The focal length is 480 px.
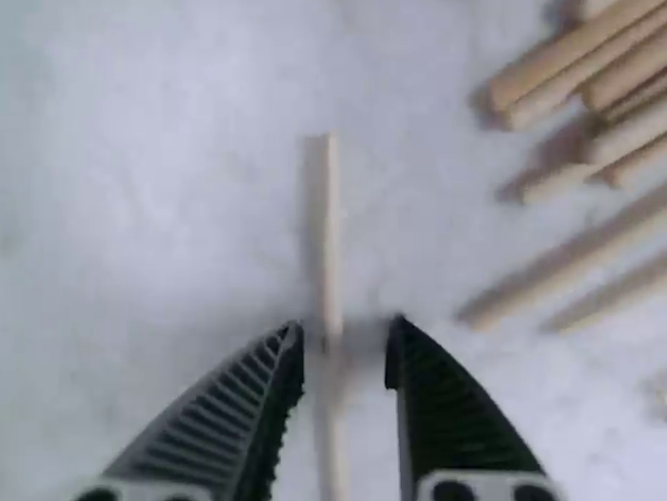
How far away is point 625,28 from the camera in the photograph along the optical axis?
10.1 centimetres

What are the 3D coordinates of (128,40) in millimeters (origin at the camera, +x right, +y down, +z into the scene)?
(-47, -48, 110)

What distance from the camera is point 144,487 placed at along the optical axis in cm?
7.7

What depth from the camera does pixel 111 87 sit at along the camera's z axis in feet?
0.37

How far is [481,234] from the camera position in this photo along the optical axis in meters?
0.12

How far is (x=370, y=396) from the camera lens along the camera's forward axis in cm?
13.9

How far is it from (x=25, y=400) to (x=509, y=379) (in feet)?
0.47

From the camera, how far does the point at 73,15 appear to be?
0.357 ft

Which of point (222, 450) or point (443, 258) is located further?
point (443, 258)

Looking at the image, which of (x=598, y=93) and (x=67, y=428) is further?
(x=67, y=428)

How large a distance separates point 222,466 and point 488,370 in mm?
80

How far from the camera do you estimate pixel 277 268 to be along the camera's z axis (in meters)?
0.13

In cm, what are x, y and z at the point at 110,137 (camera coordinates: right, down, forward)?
(-5.4, -2.8, 11.7)

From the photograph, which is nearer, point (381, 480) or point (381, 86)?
point (381, 86)

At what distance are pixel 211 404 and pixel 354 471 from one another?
0.224 feet

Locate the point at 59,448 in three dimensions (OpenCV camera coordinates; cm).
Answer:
(-8.6, 6.2, 15.0)

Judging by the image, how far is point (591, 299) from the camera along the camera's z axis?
125mm

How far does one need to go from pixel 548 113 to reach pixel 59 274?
0.13 metres

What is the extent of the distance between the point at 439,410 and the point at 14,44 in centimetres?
12.5

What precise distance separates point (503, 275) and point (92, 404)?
0.410 feet

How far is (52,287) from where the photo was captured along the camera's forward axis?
0.435 ft
